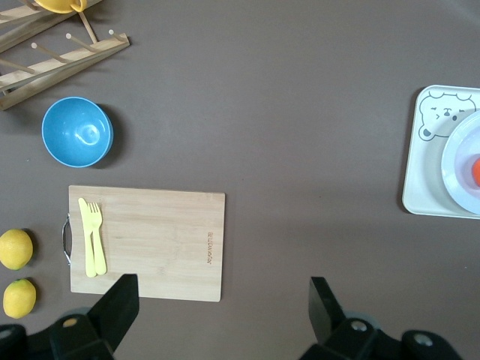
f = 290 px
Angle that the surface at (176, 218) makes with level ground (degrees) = 1°
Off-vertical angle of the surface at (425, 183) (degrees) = 88°
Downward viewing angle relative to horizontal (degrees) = 85°
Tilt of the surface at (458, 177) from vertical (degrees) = 89°
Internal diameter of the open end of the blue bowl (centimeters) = 12.2 centimeters
